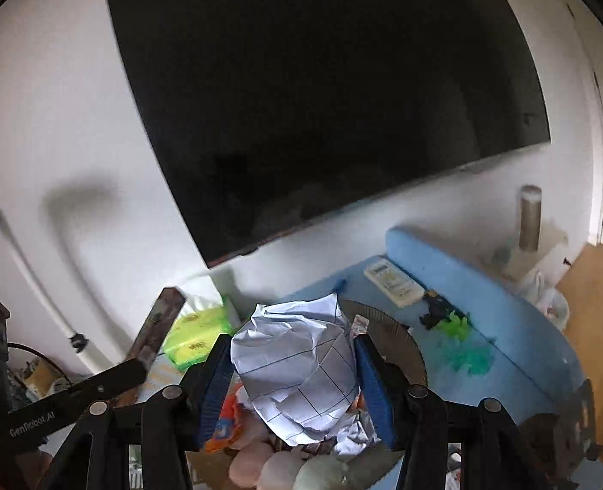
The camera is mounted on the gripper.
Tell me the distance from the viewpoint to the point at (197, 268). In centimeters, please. roughly 43.9 centimeters
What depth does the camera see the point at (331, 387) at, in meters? roughly 0.093 meters
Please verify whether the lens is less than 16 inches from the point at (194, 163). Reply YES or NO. YES
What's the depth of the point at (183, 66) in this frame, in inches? roughly 9.8 inches
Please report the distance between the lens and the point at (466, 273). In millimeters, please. roughly 299 millimeters
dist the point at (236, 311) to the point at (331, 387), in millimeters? roughly 429 millimeters
